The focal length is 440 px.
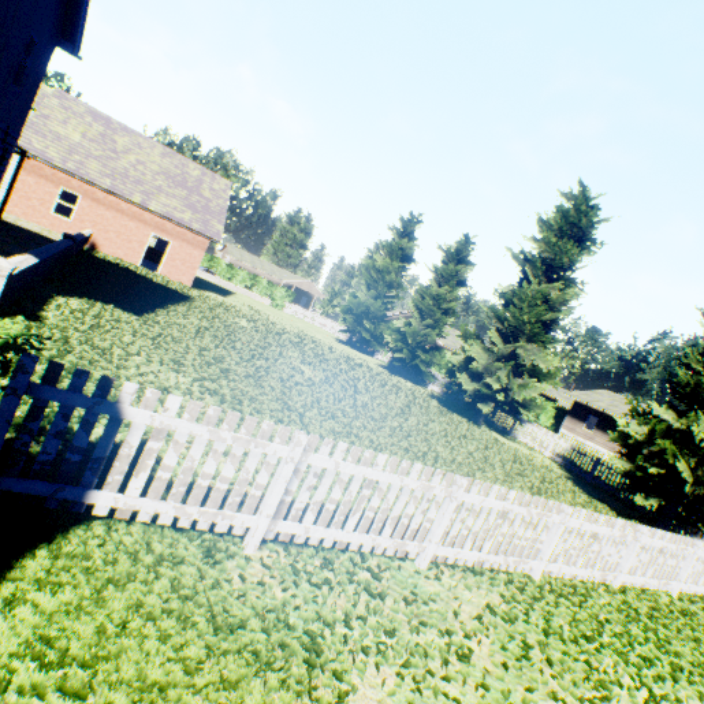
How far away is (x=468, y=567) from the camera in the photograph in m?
6.45

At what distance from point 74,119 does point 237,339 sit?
66.1ft

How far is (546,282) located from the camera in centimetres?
2319

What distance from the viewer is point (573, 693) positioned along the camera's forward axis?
4711 mm

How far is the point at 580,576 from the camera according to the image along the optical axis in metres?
7.87

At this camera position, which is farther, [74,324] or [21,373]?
[74,324]

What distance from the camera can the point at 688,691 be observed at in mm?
5952

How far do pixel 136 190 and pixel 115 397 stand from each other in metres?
22.9

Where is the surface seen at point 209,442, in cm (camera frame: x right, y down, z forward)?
(-216, 134, 665)

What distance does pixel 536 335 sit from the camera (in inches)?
890

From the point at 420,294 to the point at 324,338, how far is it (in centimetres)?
867

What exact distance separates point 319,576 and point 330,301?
5735cm

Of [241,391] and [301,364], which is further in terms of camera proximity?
[301,364]

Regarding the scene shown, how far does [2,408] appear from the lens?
3.30 metres

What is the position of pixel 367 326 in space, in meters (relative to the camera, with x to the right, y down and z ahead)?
(1.16, -2.21, 35.55)

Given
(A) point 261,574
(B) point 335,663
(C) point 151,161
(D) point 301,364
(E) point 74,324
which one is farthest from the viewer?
(C) point 151,161

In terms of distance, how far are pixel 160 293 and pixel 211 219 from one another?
11.0 meters

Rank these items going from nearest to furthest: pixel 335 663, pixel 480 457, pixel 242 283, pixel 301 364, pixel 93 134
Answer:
pixel 335 663, pixel 480 457, pixel 301 364, pixel 93 134, pixel 242 283

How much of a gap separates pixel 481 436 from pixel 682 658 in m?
13.1

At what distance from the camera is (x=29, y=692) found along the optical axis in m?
2.49

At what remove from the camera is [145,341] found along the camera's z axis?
10281mm

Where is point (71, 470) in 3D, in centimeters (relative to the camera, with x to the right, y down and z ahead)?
(-239, 100, 373)

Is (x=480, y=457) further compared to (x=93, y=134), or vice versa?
(x=93, y=134)
